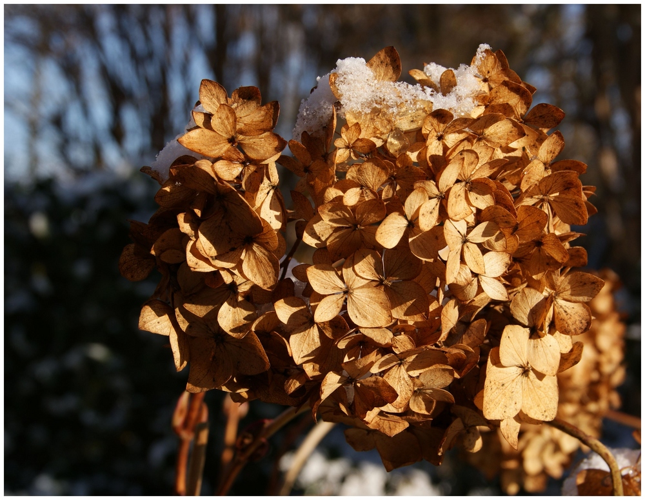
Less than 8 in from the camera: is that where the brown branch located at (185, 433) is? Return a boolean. false
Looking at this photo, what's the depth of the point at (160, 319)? I'd say 7.5 in.
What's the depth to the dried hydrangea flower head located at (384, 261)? Close to 7.4 in.
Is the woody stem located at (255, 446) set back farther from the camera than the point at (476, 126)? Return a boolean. true
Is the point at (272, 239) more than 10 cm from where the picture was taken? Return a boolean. true
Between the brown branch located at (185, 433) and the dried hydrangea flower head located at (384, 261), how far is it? Best guess: 4.6 in.
